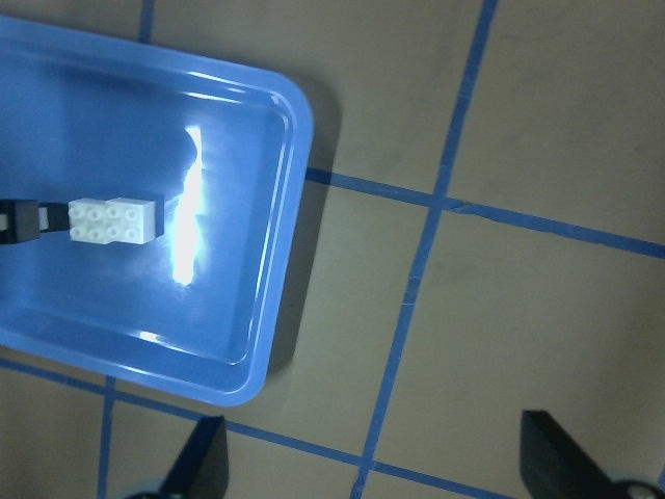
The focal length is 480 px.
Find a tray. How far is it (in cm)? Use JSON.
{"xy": [107, 119], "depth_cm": 38.6}
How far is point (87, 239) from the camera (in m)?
0.39
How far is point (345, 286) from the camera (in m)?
0.39
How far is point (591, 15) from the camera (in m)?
0.32
